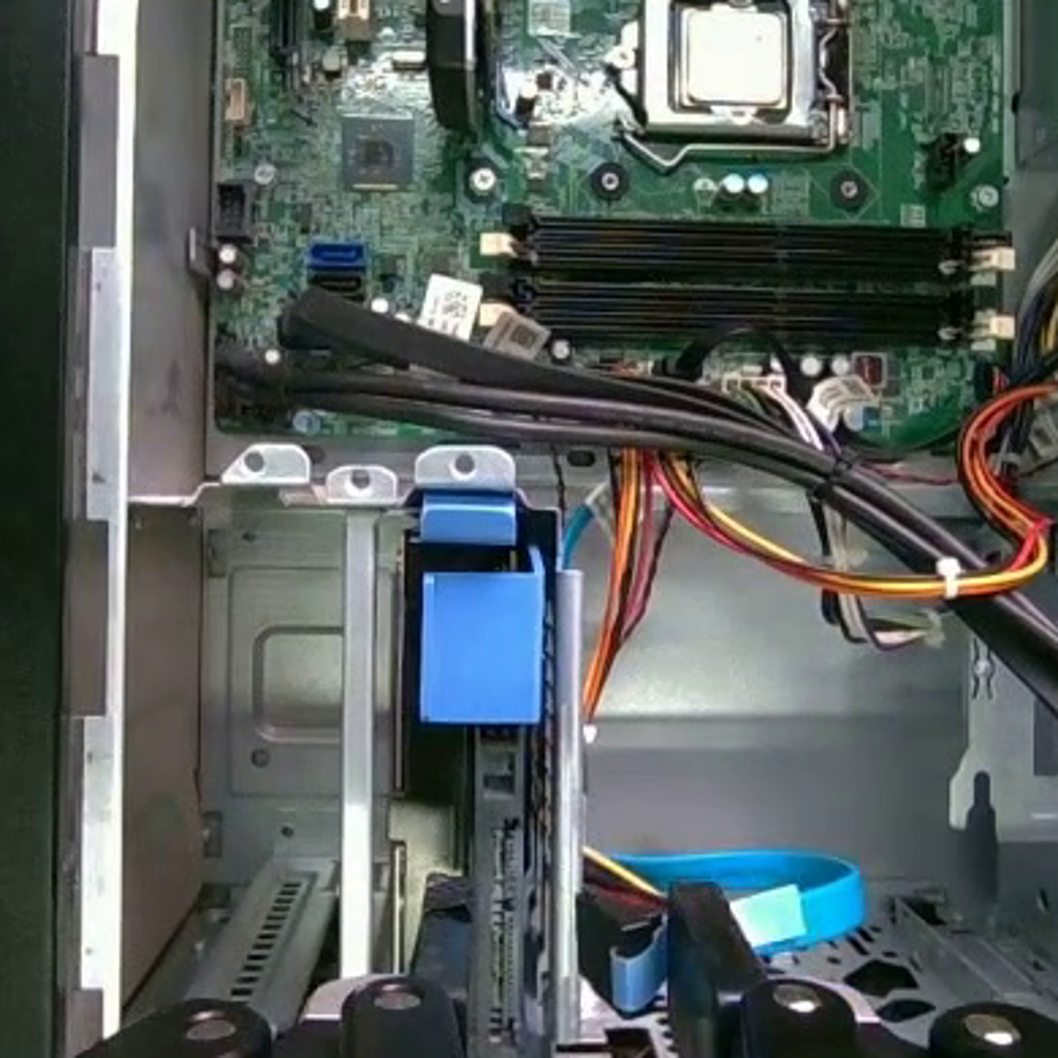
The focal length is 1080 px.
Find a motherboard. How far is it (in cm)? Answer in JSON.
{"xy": [576, 99], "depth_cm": 32.8}
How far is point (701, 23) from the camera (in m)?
0.326
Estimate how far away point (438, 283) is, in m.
0.258
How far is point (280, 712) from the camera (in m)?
0.336
